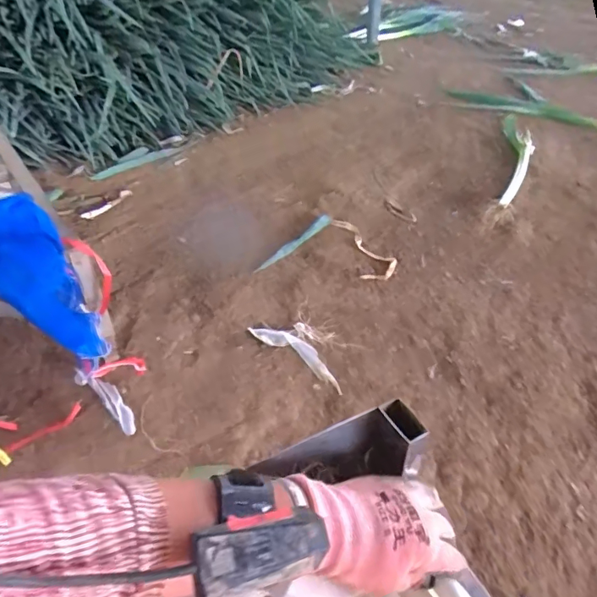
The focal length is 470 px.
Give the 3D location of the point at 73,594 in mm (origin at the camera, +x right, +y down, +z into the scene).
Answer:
(-109, 144, 229)

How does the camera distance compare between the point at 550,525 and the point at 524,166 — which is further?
the point at 524,166

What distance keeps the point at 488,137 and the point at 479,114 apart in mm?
160

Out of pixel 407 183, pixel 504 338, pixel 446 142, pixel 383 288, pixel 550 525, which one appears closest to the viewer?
pixel 550 525

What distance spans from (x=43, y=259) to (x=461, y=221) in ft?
3.037

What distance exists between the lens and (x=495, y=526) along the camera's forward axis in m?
0.657

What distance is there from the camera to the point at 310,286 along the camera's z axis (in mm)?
1027

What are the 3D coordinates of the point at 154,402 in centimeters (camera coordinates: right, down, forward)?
(-24.2, 17.4, 79.1)

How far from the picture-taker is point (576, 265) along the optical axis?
3.498 feet

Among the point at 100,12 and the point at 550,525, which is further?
the point at 100,12

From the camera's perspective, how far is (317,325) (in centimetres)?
96.5

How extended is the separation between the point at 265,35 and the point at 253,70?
0.462 ft

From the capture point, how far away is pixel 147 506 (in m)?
0.261

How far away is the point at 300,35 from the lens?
5.147 ft

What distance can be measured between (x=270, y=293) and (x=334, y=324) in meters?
0.156

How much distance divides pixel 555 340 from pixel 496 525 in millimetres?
397

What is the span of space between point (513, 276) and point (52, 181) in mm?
1253

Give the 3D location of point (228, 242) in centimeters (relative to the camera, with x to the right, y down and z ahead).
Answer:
(-16.3, -13.1, 110.1)

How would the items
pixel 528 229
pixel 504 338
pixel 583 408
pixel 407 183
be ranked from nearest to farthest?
pixel 583 408
pixel 504 338
pixel 528 229
pixel 407 183

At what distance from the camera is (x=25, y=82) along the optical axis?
1301 mm

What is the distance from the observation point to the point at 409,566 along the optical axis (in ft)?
1.039

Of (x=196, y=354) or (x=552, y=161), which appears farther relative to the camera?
(x=552, y=161)

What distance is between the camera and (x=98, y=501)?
25.0 centimetres
